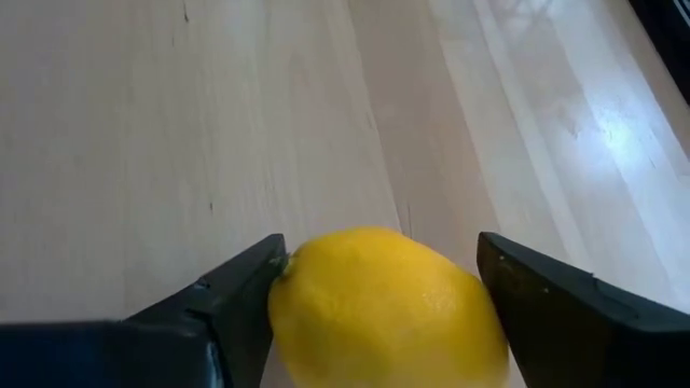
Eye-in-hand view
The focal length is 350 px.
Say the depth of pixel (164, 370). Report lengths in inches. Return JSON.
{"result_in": 2.0}
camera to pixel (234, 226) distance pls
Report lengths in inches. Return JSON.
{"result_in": 4.6}
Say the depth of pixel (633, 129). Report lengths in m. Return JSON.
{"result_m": 0.208}
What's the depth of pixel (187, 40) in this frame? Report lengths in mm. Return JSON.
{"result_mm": 135}
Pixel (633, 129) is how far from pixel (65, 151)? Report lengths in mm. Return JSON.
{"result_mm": 279}
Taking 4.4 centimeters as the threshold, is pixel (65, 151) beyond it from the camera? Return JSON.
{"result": true}
